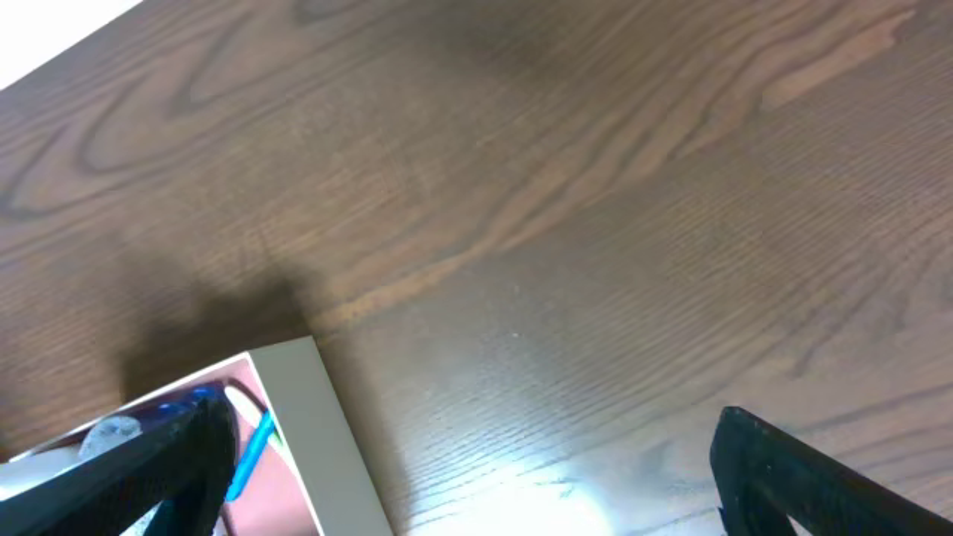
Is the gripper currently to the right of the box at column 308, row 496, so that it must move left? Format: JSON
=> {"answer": true}
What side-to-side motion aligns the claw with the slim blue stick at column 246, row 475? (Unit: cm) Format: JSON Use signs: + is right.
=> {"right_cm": -18.3}
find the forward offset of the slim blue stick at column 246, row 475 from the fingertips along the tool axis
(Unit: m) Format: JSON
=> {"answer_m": 0.208}
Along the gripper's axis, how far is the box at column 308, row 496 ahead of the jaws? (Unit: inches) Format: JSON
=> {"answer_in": 5.6}
